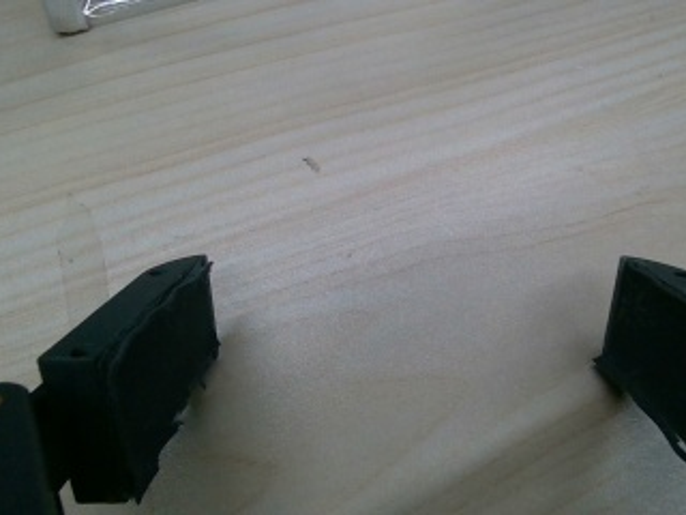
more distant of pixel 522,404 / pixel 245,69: pixel 245,69
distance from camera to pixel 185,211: 12 centimeters
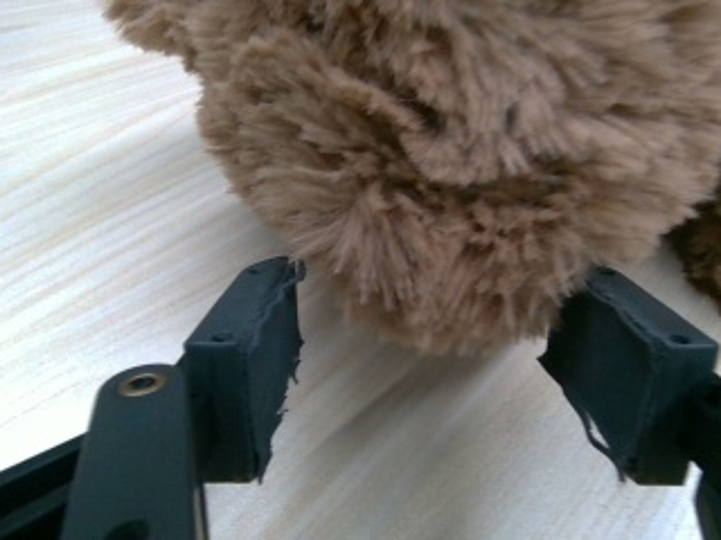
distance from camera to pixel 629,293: 8 centimeters
